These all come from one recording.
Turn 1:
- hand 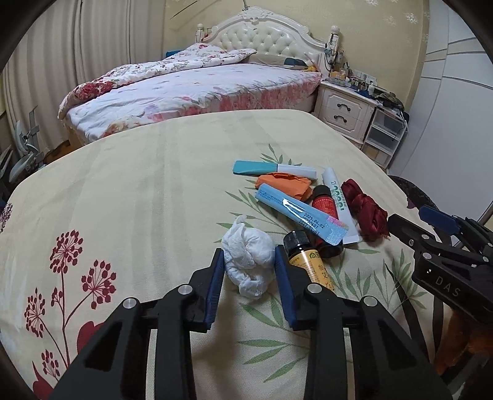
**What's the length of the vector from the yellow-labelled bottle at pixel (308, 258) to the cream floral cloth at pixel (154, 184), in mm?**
About 171 millimeters.

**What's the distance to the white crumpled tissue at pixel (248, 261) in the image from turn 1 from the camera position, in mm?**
About 106 millimeters.

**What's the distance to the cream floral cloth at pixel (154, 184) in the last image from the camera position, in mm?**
About 190 millimeters.

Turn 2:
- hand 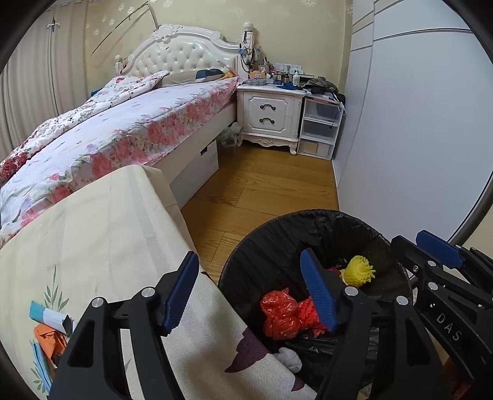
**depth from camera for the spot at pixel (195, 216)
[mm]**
About 1036 millimeters.

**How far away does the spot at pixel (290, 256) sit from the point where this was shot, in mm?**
About 271 millimeters.

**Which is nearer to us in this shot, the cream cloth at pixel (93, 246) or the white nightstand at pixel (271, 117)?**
The cream cloth.

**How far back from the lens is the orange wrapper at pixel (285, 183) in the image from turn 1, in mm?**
About 185 millimeters.

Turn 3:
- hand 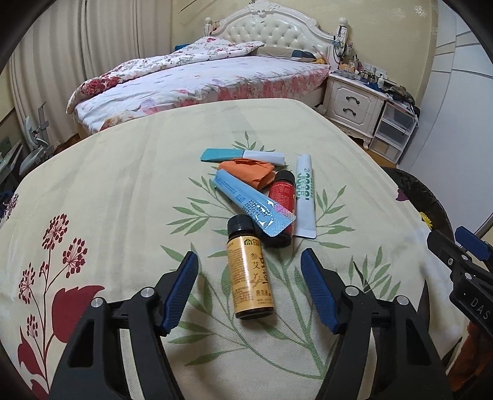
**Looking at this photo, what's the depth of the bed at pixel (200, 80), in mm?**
About 547 millimeters.

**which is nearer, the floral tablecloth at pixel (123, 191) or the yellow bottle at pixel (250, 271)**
The yellow bottle.

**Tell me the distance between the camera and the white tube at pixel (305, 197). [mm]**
About 162 millimeters.

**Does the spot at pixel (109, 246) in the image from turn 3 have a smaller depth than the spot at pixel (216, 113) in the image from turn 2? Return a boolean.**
True

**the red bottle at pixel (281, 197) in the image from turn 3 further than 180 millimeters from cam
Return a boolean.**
False

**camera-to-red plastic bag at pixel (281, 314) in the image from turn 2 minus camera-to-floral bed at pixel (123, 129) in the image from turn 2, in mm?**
About -290 millimeters.

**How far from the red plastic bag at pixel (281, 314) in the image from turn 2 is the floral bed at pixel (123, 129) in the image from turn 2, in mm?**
About 690 millimeters.

